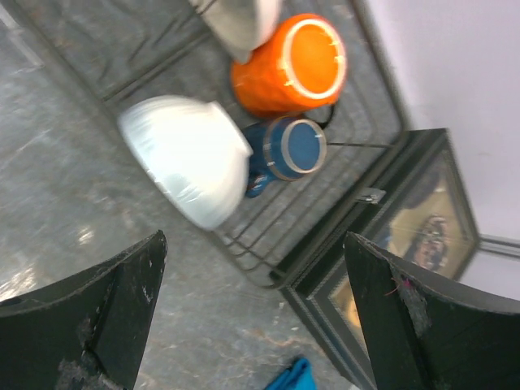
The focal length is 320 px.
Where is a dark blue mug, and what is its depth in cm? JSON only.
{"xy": [288, 144], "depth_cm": 28.6}
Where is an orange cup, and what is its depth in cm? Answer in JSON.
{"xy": [295, 75], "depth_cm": 27.8}
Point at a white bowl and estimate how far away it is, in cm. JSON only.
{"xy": [190, 148], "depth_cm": 21.9}
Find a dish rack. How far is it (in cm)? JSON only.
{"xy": [132, 52], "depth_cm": 30.4}
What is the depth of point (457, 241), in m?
0.526
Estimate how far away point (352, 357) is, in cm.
40.6
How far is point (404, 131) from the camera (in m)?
0.531
